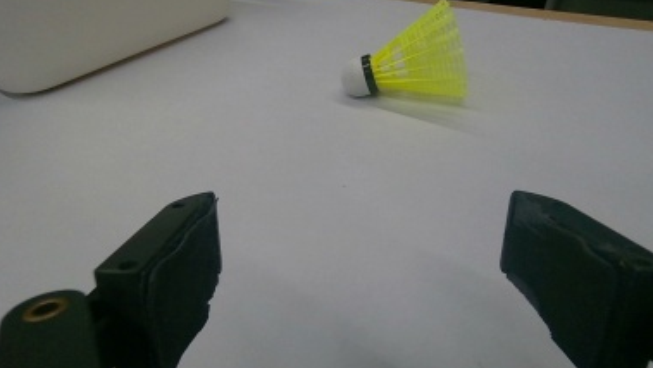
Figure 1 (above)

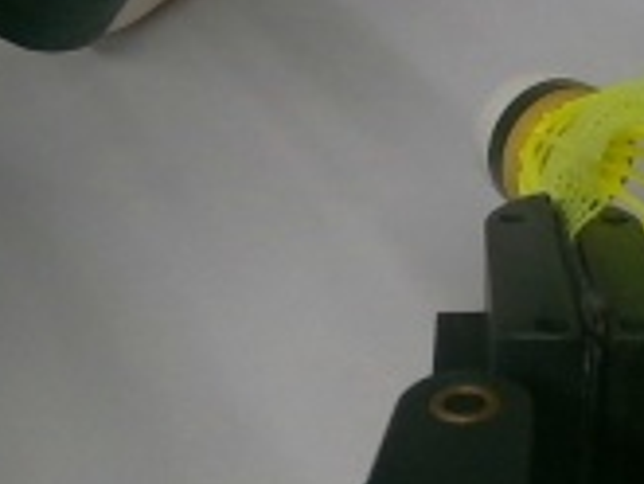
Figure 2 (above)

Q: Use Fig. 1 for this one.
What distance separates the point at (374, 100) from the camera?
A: 0.27m.
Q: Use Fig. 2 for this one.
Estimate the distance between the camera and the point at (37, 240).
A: 0.29m.
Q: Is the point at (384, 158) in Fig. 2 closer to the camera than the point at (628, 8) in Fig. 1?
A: Yes.
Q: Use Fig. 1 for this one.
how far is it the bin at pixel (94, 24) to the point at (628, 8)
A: 1.58m.
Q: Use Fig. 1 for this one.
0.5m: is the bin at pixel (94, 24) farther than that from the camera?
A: No.
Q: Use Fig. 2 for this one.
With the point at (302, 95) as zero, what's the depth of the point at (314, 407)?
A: -0.05m.
